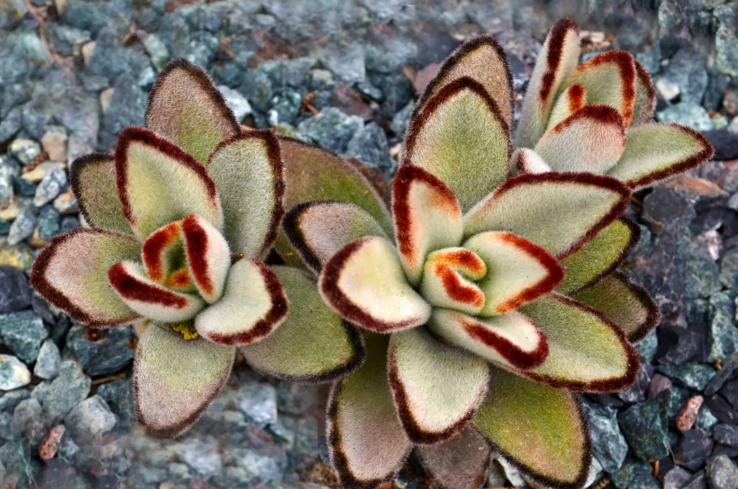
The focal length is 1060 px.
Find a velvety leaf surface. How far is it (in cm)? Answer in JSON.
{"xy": [551, 210], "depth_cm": 32.6}
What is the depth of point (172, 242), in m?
0.330
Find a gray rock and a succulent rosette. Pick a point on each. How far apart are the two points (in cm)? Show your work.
Gray rock: pixel (91, 419), depth ≈ 38.5 cm
Succulent rosette: pixel (190, 258), depth ≈ 31.7 cm
Offset in the image plane ≈ 7.6 cm
Depth offset = 38.5 − 31.7 = 6.8 cm
Distance = √(offset in the image plane² + depth offset²) = √(7.6² + 6.8²) = 10.2 cm
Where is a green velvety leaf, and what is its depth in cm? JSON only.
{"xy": [462, 140], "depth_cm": 35.1}
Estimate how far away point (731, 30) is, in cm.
49.0
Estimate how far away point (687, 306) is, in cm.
42.8
